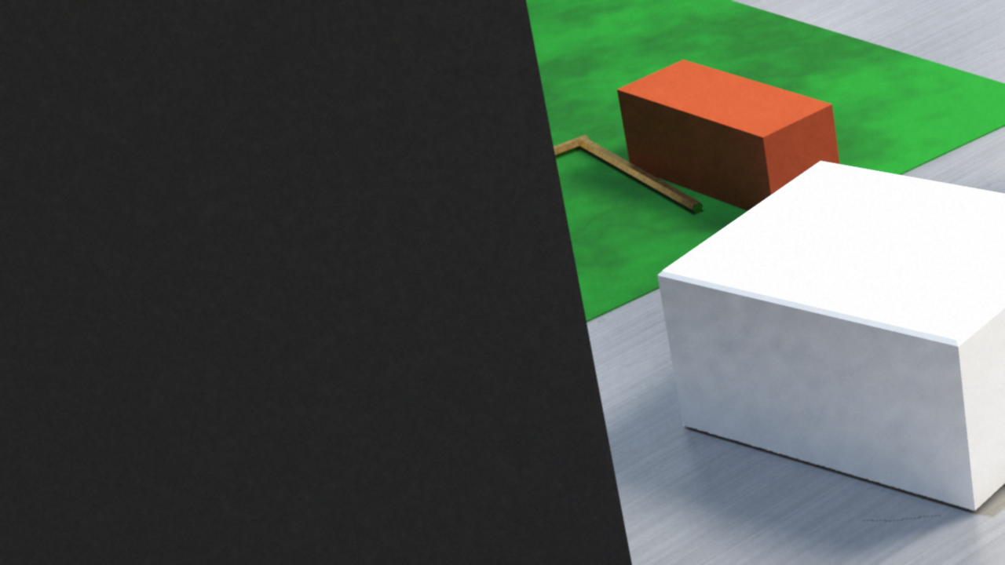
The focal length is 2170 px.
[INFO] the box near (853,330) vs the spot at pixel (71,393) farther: the box near (853,330)
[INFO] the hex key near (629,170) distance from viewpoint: 21.8 in
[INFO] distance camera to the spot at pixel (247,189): 9.8 in
